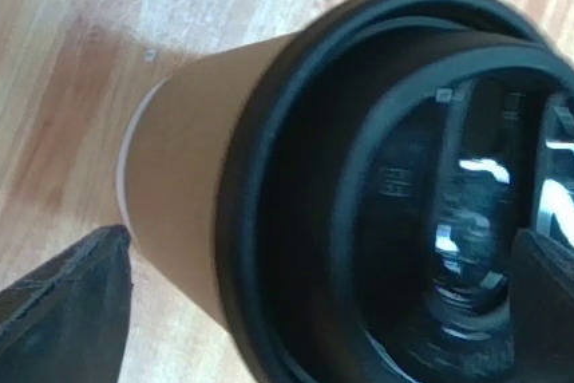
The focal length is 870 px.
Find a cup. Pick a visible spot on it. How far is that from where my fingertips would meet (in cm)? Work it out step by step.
Where the fingertips would meet: at (319, 258), depth ≈ 14.9 cm
Cup: at (349, 150), depth ≈ 13.5 cm
Ahead = object depth − fingertip depth = 13.5 − 14.9 = -1.4 cm
Right of the fingertips ≈ 0.5 cm
Down from the fingertips ≈ -1.8 cm
Straight-line distance = √(ahead² + right² + down²) = √((-1.4)² + 0.5² + (-1.8)²) = 2.3 cm
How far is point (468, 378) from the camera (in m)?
0.152
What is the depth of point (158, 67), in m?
0.230
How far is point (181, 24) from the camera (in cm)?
23.2
